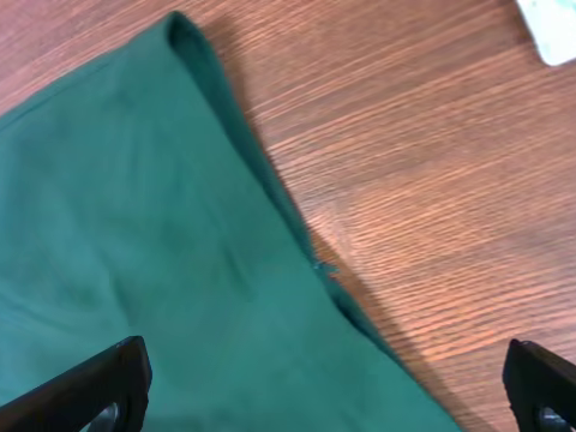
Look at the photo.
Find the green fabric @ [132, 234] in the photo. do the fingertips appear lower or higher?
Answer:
lower
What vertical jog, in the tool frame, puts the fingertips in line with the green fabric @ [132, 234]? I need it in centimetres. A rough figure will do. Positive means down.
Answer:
5
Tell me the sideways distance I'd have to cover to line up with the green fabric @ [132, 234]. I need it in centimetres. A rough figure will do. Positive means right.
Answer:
-14
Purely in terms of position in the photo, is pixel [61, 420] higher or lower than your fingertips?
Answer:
lower
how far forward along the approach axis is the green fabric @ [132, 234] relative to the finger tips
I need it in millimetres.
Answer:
158
